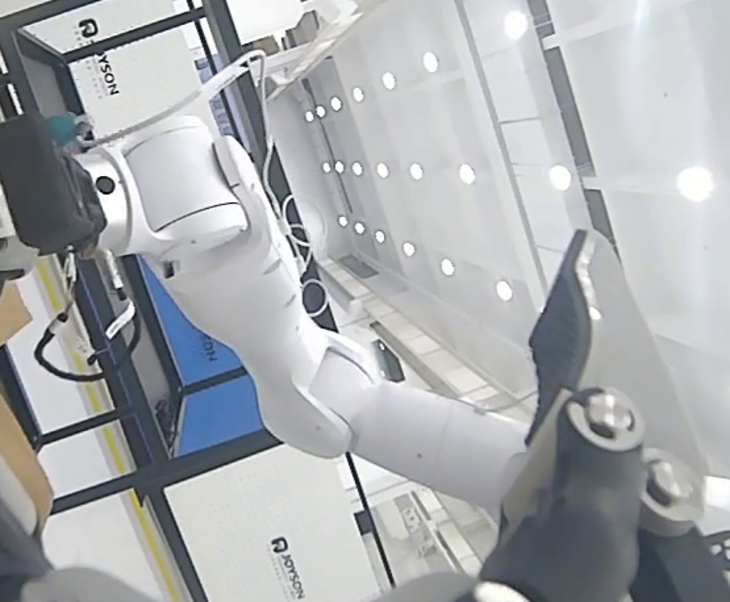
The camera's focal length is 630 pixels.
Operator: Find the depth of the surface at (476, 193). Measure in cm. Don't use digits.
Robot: Six hundred nineteen centimetres.
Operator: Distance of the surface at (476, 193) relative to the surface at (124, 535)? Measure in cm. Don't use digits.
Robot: Four hundred thirty-nine centimetres.
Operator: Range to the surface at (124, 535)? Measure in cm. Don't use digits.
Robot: Three hundred sixteen centimetres.
